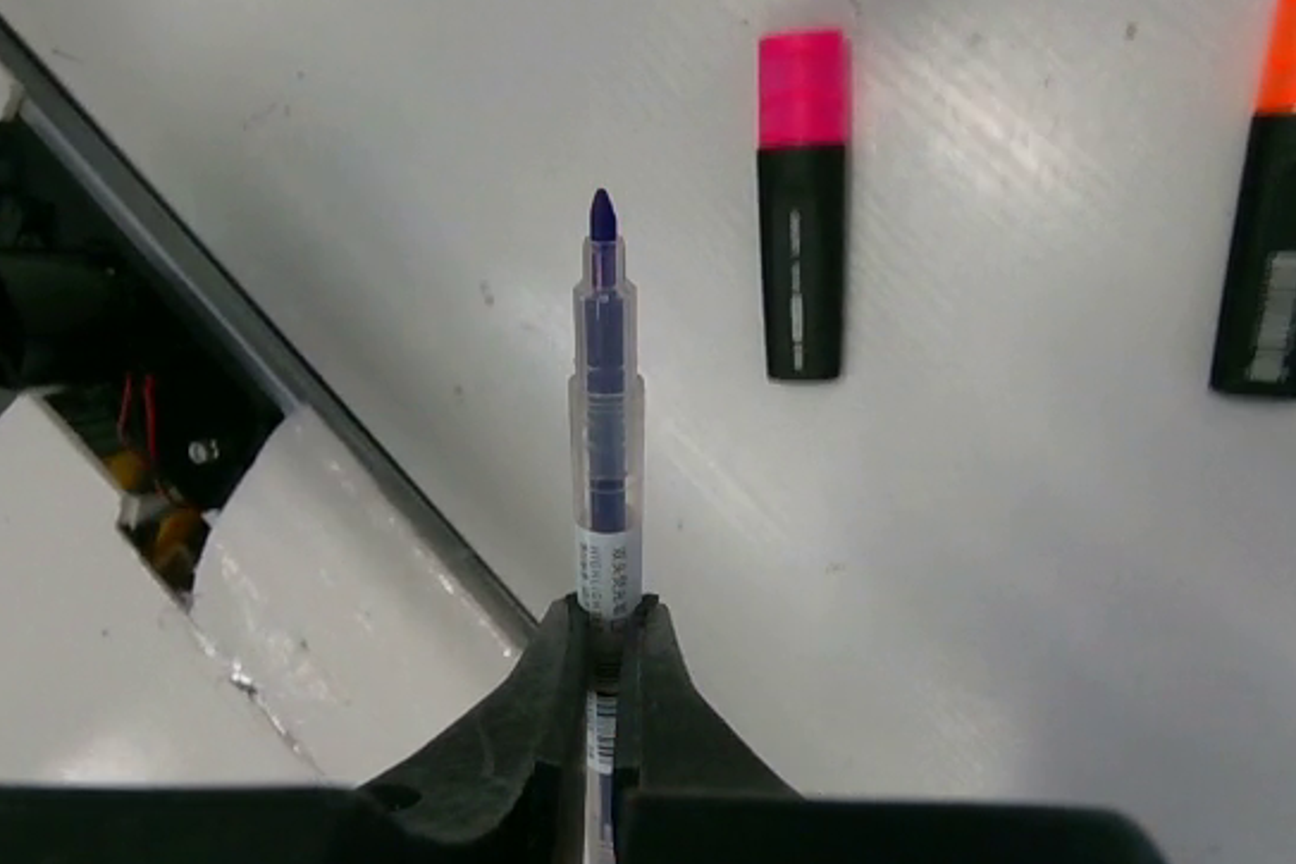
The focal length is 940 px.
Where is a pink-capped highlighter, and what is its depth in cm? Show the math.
Location: (805, 65)
Opposite edges: (798, 380), (805, 30)
Size in the image = sqrt((805 - 798)^2 + (380 - 30)^2) = 350 px
Real size: about 10.3 cm
Distance = focal length * real size / size in the image = 940 * 10.3 / 350 = 27.7 cm
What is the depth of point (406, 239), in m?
0.36
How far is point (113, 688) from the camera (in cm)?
50.9
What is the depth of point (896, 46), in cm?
27.7
